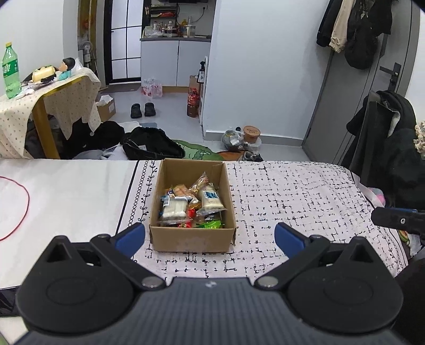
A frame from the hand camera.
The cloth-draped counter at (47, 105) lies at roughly 83.7 cm from the camera.
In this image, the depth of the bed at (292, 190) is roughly 56.6 cm.
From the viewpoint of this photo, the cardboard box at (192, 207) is 44.4 cm away.
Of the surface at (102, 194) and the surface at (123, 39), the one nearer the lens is the surface at (102, 194).
